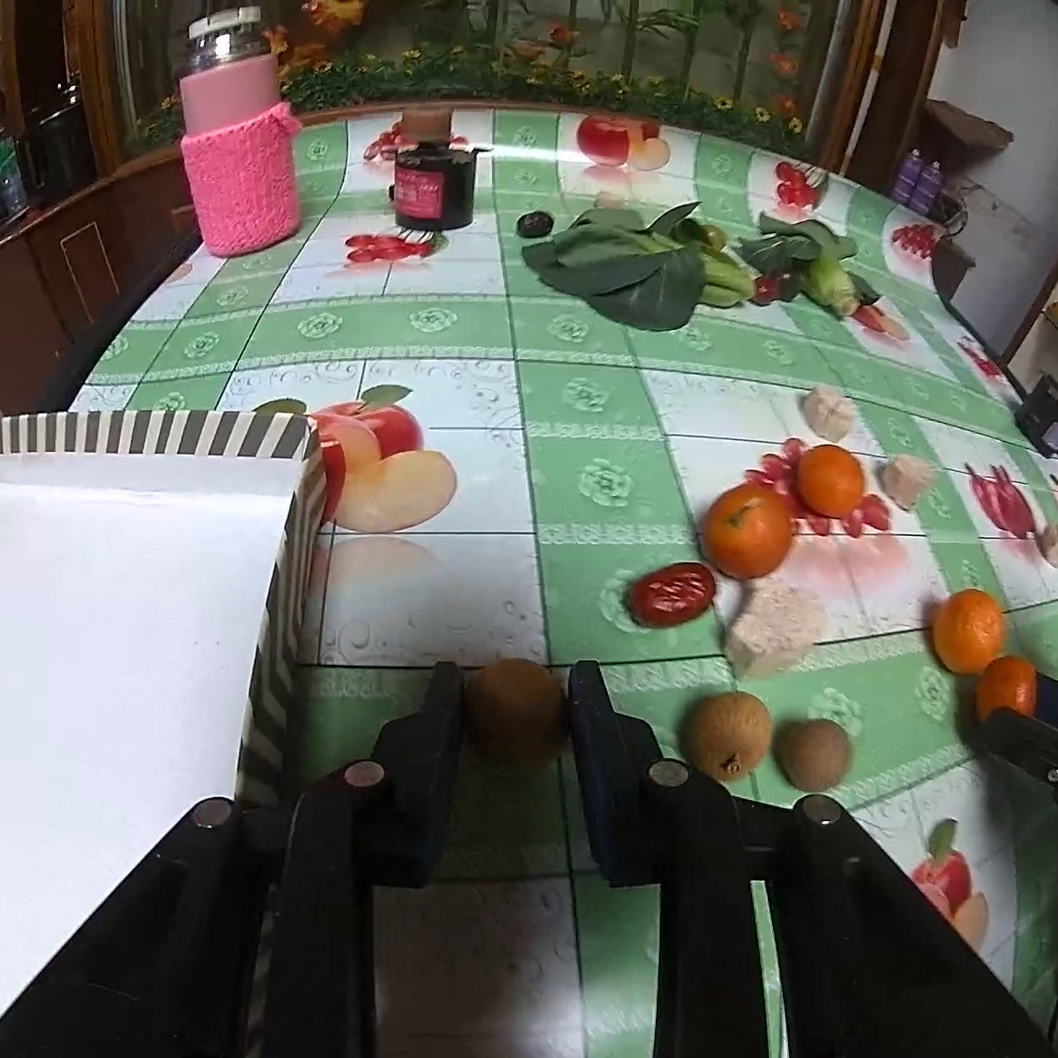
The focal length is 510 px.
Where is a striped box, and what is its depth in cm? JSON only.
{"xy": [125, 431], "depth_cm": 13.8}
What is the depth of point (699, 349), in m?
0.247
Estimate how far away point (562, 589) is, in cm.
16.2
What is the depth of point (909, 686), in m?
0.149
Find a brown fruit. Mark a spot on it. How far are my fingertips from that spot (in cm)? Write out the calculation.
Where the fingertips would meet: pixel (513, 678), depth ≈ 13.1 cm
Brown fruit: pixel (515, 720), depth ≈ 10.6 cm
Forward = object depth − fingertip depth = 10.6 − 13.1 = -2.5 cm
Right of the fingertips ≈ 0.1 cm
Down from the fingertips ≈ 0.3 cm
Distance = √(forward² + right² + down²) = √((-2.5)² + 0.1² + 0.3²) = 2.5 cm
